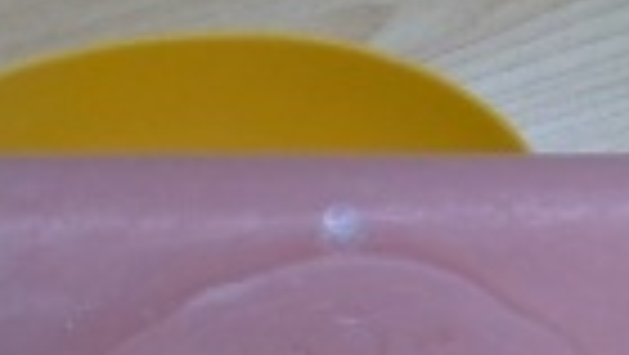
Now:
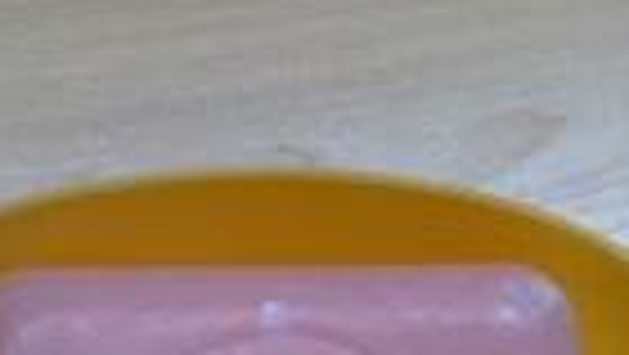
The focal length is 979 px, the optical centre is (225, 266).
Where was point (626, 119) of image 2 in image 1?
[446, 1]
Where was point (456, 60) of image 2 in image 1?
out of view
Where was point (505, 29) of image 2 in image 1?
out of view
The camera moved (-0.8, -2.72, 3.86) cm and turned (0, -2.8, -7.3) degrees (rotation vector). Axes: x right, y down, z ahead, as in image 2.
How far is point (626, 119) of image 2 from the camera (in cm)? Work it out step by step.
Same point in image 1: (446, 1)
Lens distortion: small
Without the rotation = (446, 1) rotated by (0, 2.8, 7.3) degrees = (529, 31)
Parallax in x = 529 - 626 = -97 px
Pixels from centre = 529 - 225 = 304 px
Depth = (focal length * move right - pixels from centre * move ahead) / parallax = (979 * (-0.8) - 304 * 3.86) / (-97) = (-783.2 - 1173.44) / (-97) = -1956.64 / (-97) = 20.2 cm
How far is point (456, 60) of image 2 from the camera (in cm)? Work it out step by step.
Same point in image 1: out of view, so can't triangulate
Estimated depth ≈ 20.0 cm
